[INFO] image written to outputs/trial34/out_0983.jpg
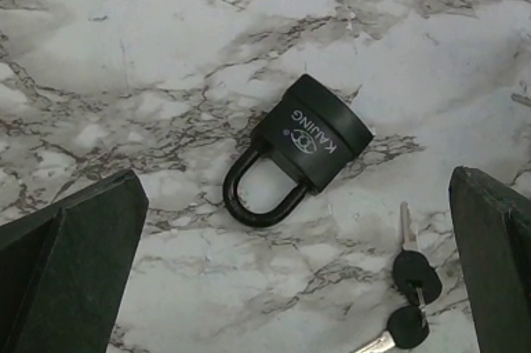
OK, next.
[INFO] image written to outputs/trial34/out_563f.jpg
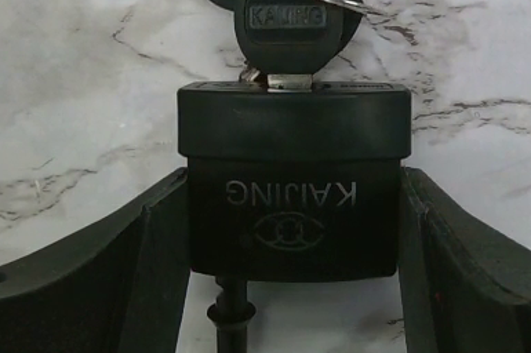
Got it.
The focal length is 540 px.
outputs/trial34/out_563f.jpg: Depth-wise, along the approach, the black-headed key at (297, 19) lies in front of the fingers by 2.1 centimeters.
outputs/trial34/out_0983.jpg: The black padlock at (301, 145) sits 15.2 centimeters from the gripper's fingertips.
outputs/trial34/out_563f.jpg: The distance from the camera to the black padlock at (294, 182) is 12.8 centimeters.
